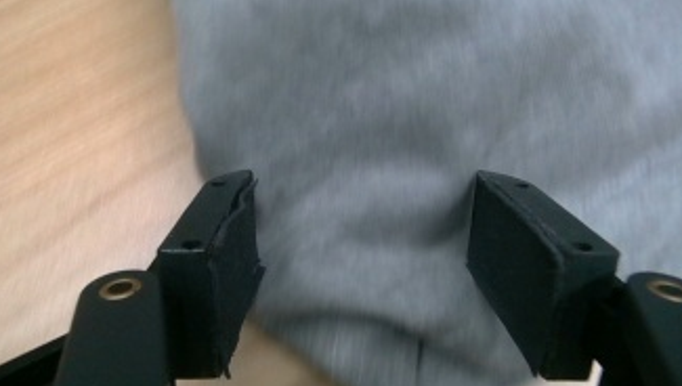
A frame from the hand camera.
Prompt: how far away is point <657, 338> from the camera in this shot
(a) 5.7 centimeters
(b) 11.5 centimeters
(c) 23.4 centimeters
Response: a

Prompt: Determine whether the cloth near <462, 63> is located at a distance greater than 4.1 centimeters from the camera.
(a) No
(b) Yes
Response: b

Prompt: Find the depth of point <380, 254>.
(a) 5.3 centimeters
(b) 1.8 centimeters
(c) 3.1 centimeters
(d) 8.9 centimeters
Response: d

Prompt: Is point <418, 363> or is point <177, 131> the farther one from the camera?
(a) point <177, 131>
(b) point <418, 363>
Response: a

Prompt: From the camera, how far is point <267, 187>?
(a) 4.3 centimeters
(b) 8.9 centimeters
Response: b

